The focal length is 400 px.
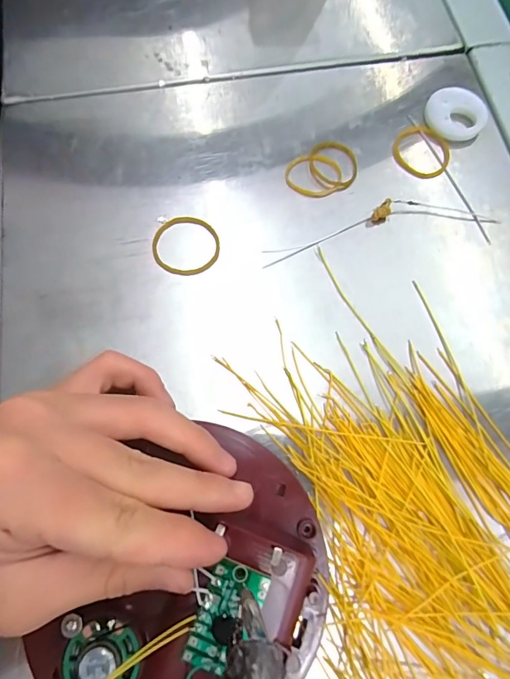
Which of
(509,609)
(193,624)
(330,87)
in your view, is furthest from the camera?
(330,87)

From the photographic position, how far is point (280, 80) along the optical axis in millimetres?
252

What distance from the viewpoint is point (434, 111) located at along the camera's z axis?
24.2 cm

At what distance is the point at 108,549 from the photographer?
12.2cm

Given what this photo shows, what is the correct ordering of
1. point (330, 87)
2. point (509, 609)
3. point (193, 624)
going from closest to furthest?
1. point (193, 624)
2. point (509, 609)
3. point (330, 87)

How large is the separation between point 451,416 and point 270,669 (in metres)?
0.134

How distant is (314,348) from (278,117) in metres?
0.161

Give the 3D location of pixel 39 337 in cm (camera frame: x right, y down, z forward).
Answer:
(-10.8, -0.1, 19.9)

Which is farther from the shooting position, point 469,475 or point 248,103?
point 248,103

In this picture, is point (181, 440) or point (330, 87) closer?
point (181, 440)

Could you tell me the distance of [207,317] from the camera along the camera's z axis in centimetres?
20.4

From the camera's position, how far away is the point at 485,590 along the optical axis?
0.167m

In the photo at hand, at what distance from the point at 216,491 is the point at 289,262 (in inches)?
4.96

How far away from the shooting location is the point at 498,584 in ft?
0.549

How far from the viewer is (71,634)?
152mm

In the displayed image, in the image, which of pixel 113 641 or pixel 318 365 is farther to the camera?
pixel 318 365

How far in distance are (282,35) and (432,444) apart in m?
0.398

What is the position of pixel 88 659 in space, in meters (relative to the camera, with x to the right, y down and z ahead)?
(-0.061, 0.118, 0.146)

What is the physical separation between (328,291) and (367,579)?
13.3cm

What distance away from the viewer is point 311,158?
235mm

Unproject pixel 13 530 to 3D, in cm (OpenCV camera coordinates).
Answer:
(-6.9, 5.4, 11.3)

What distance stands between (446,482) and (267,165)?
219mm

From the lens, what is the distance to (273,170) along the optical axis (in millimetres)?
271
